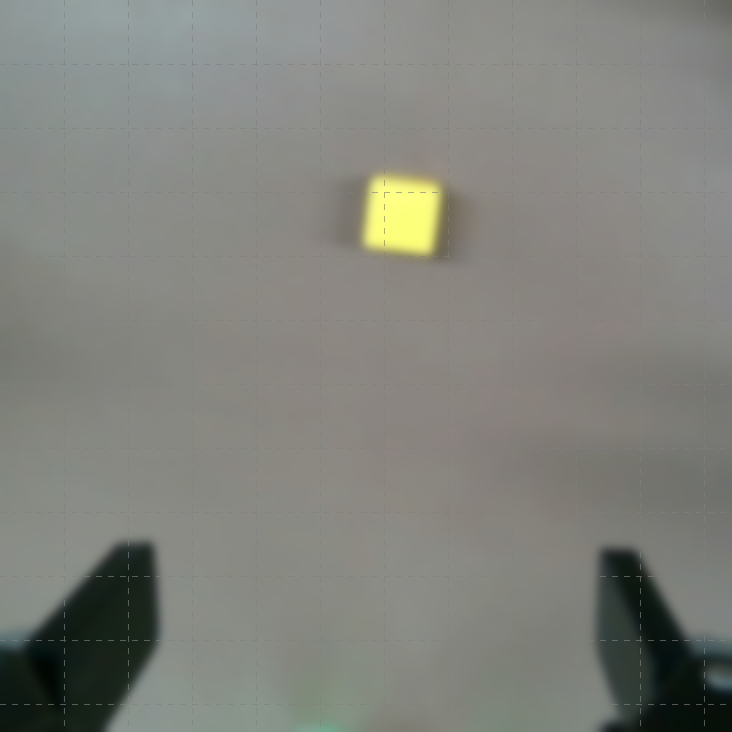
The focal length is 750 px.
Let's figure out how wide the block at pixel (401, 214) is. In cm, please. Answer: 5.2 cm
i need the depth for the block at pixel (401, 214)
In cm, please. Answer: 53.3 cm
